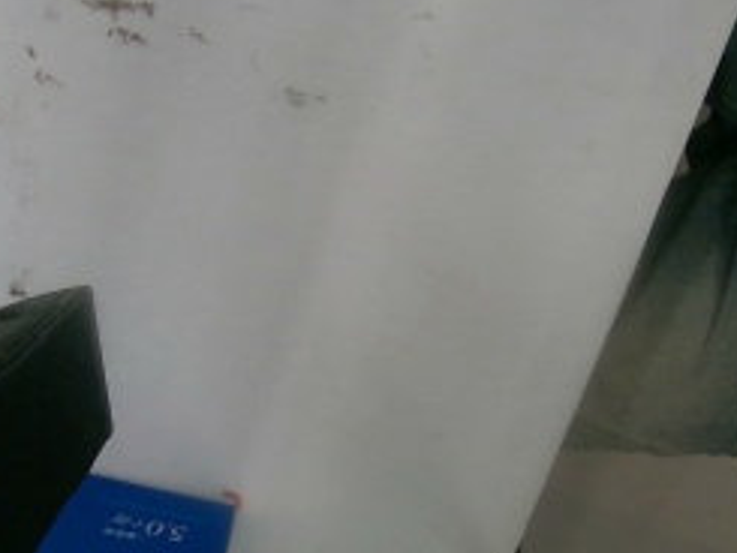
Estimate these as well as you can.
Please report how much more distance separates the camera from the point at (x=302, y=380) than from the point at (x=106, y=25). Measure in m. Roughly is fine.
about 0.04 metres
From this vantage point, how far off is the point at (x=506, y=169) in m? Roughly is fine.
about 0.27 metres
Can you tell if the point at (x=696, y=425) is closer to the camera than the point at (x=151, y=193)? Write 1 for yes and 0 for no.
0
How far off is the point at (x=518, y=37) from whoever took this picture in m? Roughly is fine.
about 0.26 metres
